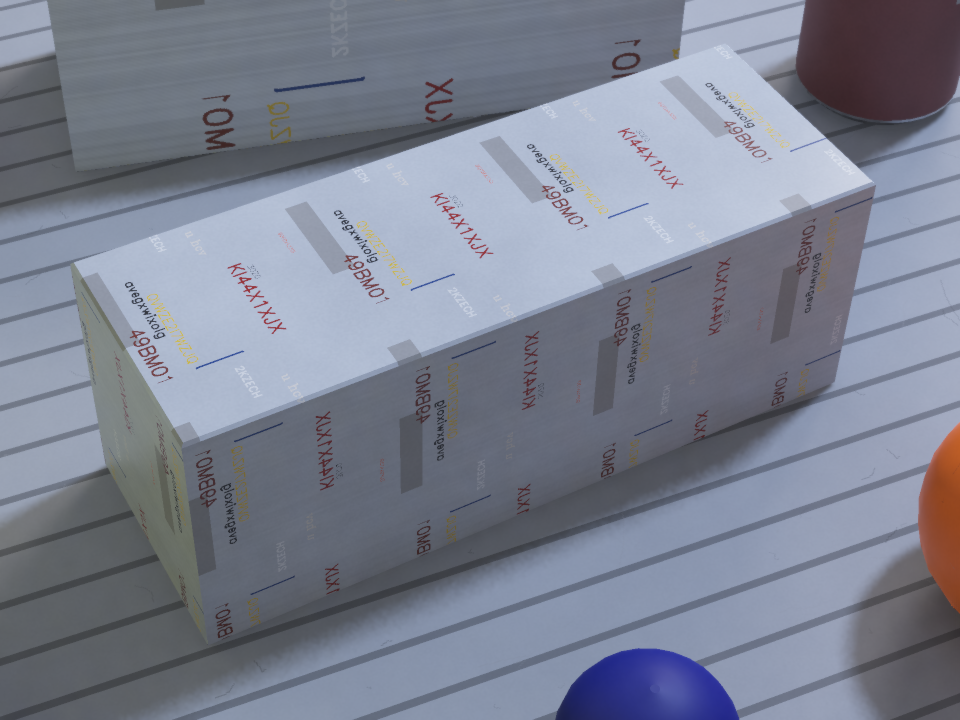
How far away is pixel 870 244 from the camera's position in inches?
23.32

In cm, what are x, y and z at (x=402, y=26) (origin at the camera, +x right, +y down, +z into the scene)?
(-2.4, -10.2, 60.0)

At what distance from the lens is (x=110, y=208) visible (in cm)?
59.8

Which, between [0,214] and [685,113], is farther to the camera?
[0,214]

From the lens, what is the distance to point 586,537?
51.0 cm

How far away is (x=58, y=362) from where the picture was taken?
0.551 m

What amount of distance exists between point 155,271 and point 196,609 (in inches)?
3.28

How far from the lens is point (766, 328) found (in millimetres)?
516

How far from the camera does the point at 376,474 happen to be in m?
0.472

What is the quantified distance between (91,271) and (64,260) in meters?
0.116

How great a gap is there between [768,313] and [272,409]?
0.472 ft

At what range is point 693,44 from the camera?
0.662 metres

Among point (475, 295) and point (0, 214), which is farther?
point (0, 214)

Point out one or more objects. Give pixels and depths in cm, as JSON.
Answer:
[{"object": "box", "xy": [466, 330], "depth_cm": 45.8}]

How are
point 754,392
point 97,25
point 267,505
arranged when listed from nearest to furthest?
point 267,505 < point 754,392 < point 97,25

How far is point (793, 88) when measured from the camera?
646mm

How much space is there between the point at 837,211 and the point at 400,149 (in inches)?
6.74

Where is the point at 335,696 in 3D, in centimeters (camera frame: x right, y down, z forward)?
(-3.5, 8.1, 47.4)
